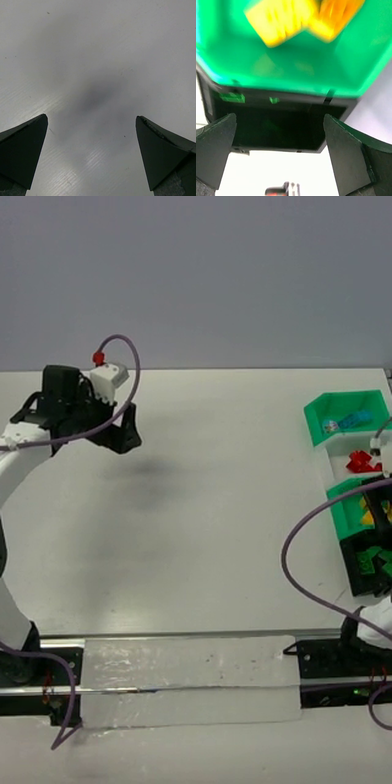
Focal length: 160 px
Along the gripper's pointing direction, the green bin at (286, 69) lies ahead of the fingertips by 4.0cm.
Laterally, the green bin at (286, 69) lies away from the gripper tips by 0.6cm right.
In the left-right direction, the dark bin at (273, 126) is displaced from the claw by 1.3cm left.
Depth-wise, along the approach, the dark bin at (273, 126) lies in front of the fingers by 4.6cm.
